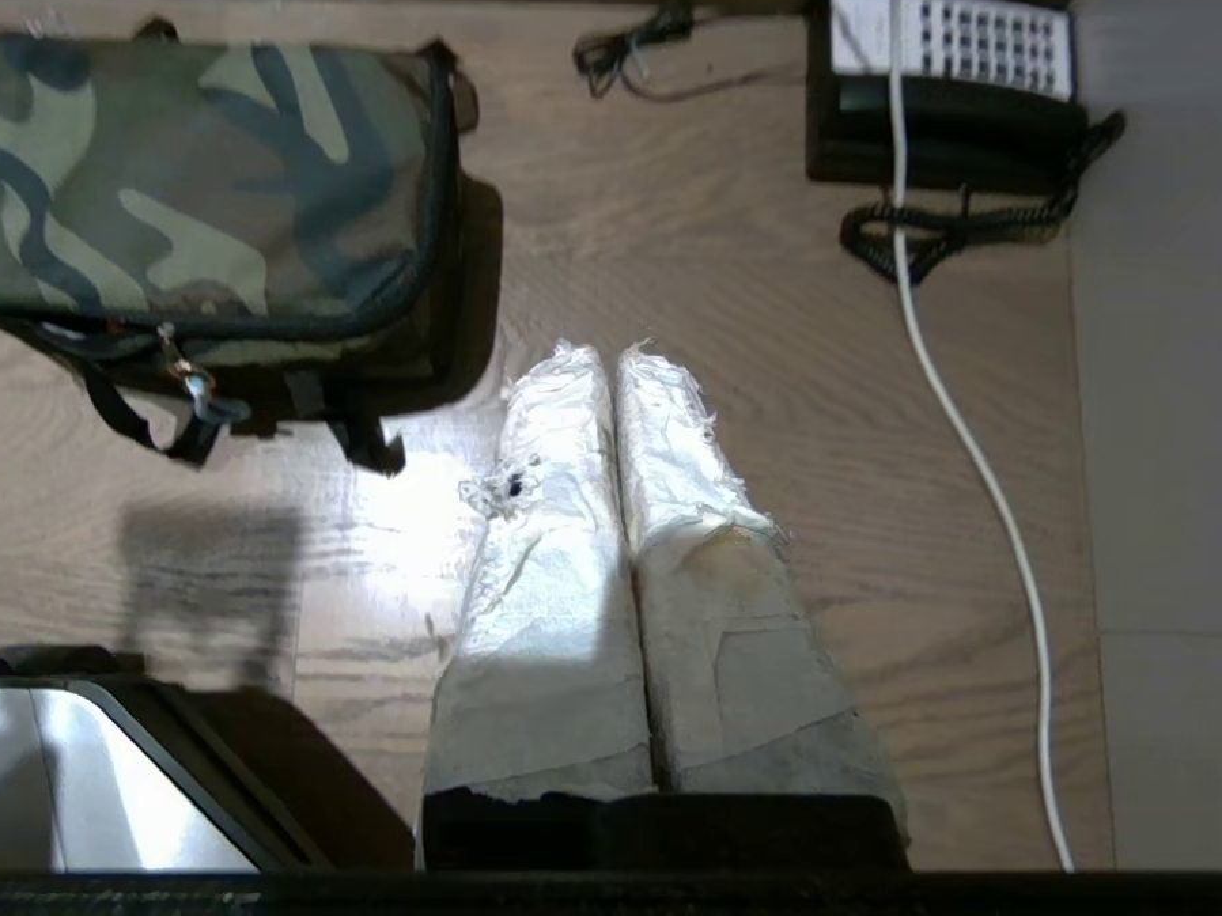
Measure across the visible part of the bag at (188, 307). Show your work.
True size ≈ 30.2 cm
Endpoints: (176, 458), (210, 45)
Size in pixels = √((210 - 176)² + (458 - 45)²) = 414 px
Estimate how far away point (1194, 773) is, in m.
0.570
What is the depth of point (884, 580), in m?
0.675
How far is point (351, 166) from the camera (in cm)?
55.5
